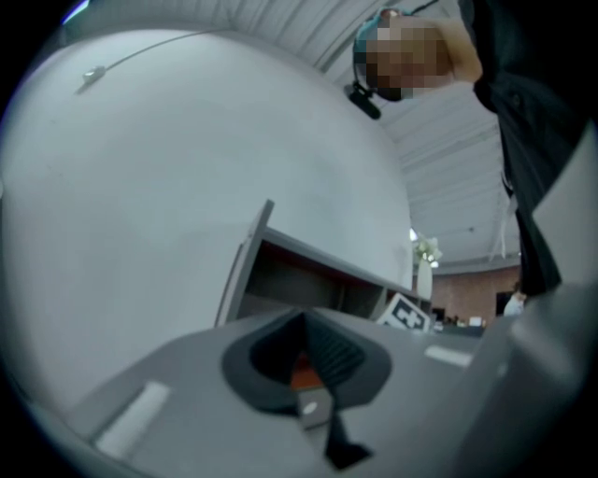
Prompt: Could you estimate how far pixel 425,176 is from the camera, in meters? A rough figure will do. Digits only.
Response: 1.44

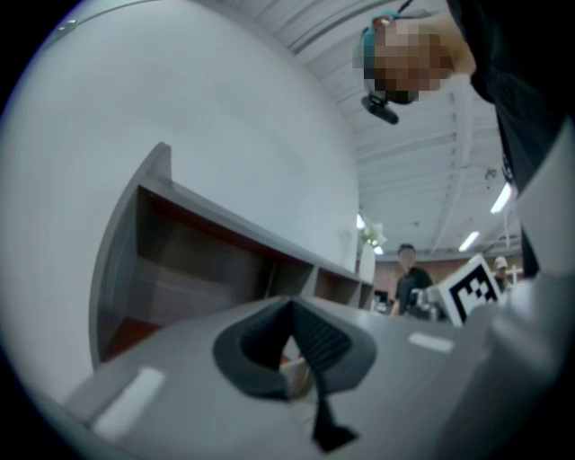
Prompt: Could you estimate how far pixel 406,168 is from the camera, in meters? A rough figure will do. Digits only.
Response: 1.45

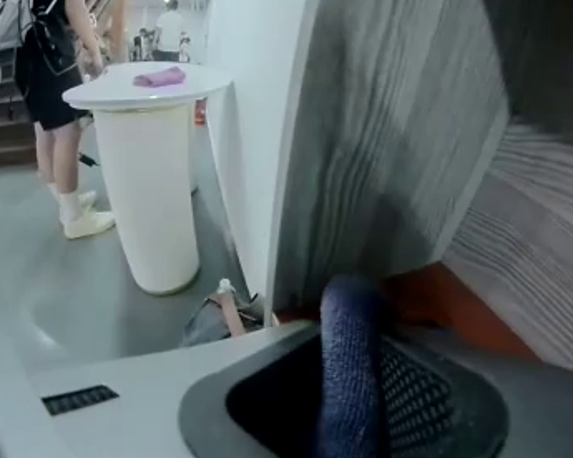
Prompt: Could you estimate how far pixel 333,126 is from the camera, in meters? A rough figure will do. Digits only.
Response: 0.08

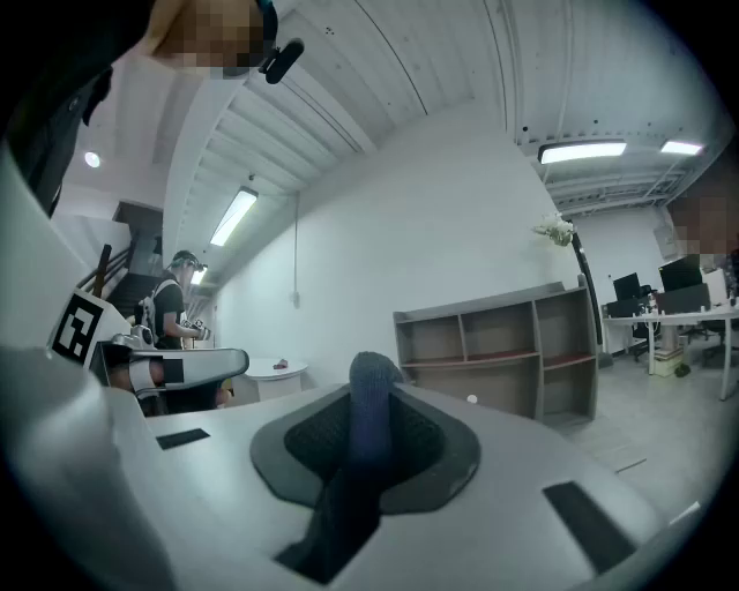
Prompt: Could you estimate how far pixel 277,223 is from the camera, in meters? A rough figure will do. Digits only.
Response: 1.89

